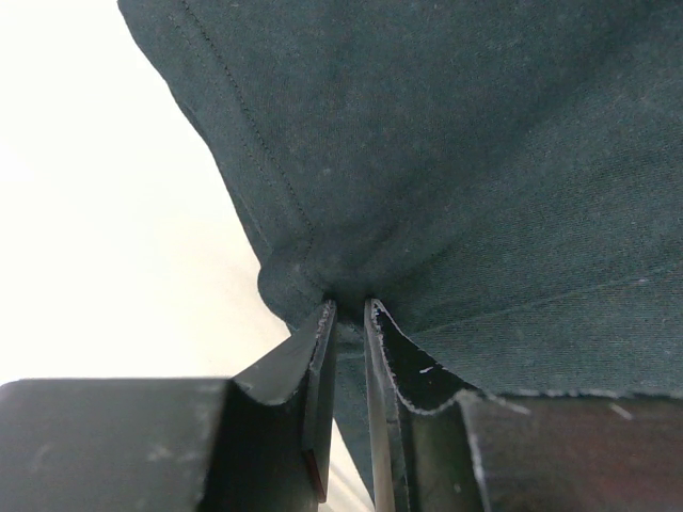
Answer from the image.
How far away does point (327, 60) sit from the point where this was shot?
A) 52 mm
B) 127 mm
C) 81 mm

B)

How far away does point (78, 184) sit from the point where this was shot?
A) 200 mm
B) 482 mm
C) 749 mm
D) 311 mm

A)

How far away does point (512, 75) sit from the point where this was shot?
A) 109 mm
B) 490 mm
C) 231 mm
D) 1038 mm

A)

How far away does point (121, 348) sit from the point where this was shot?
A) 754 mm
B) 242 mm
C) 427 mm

B)

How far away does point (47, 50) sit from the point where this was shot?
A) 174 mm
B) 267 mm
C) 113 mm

A)

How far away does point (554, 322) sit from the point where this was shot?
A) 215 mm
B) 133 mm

B)

